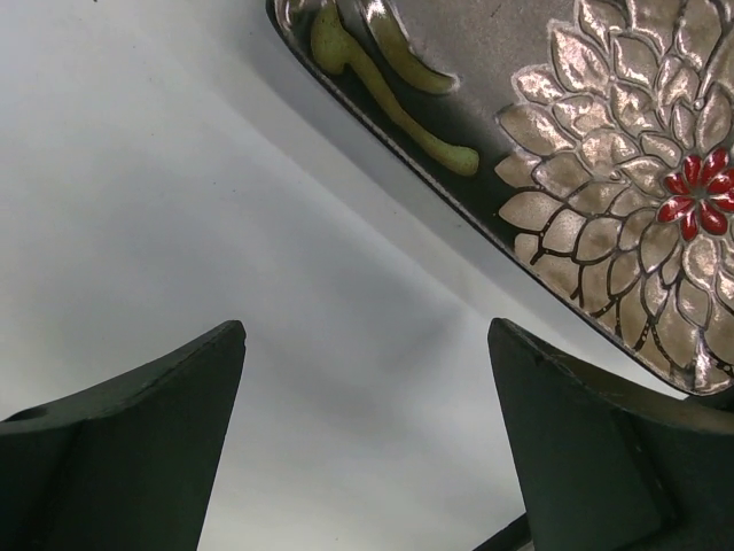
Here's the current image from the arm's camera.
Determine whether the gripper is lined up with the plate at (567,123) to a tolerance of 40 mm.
no
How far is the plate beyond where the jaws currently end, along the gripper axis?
Roughly 39 mm.
